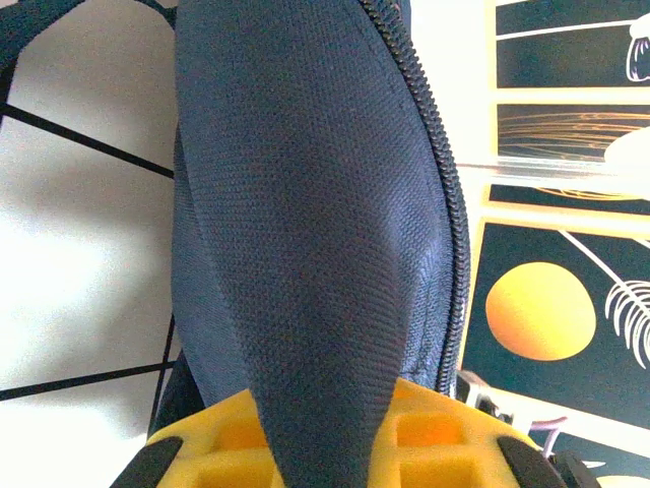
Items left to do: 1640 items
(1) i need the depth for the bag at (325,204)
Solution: Along the camera's viewing axis, the bag at (325,204) is 7.8 cm out.
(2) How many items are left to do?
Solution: There are 1640 items left to do.
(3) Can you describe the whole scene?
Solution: A dark blue fabric item with a zipper fills the middle of the view, reaching down between yellow gripper fingers at the bottom edge. On the left is a pale surface crossed by thin dark lines. On the right are dark panels with light borders, decorated with an orange-yellow circle and line designs.
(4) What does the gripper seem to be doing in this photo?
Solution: It seems to be gripping or handling a dark blue fabric item with a zipper.
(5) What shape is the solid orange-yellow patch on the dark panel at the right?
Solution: It is round, like a slightly uneven circle.
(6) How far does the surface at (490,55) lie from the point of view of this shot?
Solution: The surface at (490,55) is at a depth of 45.4 cm.
